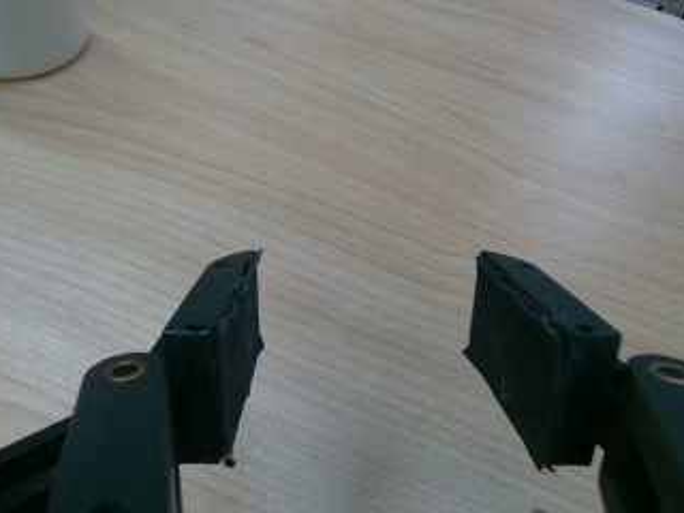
Input: What distance separates the surface at (458, 447) from the camera?
Output: 140 mm.
Input: Which object lies further away from the lens, the surface at (597, 345) or the surface at (7, 176)?
Output: The surface at (7, 176).
Input: Relative to the camera, is the surface at (90, 24) farther off than the surface at (35, 266)?
Output: Yes.
